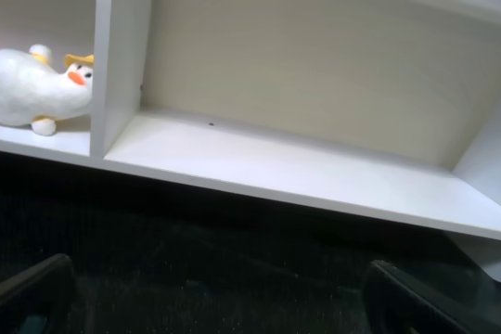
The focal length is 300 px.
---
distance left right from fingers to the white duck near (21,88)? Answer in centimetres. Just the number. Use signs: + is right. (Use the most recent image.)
-19.3
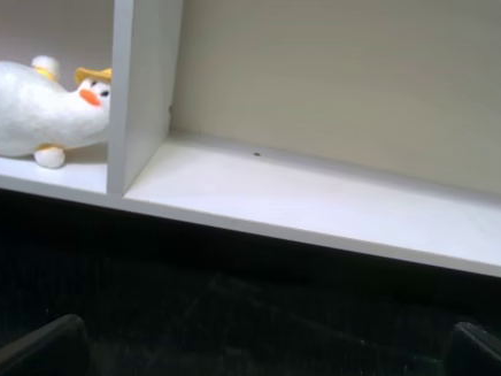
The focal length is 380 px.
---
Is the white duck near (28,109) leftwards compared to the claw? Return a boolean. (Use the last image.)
true
